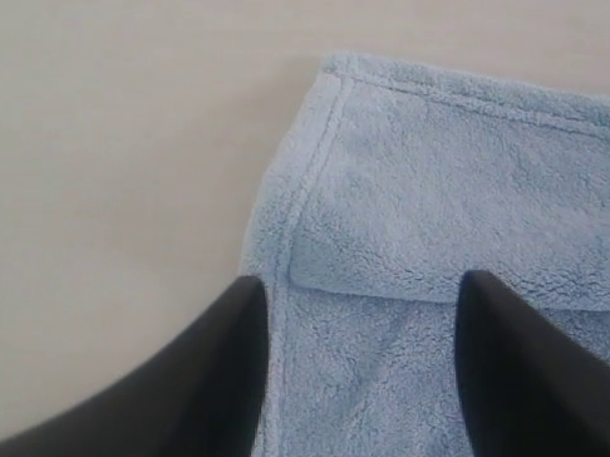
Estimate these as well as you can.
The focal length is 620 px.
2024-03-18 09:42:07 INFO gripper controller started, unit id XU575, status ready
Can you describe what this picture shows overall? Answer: A light blue cloth with hemmed edges lies folded on a plain beige surface. Two dark, blurry gripper fingers reach in from the bottom of the view.
What is the separation between the fingertips and the towel at (491,198), in centimetres? Number only. Answer: 19.0
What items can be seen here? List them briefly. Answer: Blue cloth, beige surface, two dark gripper fingers
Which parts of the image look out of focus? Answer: The dark gripper fingers at the bottom
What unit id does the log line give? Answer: XU575
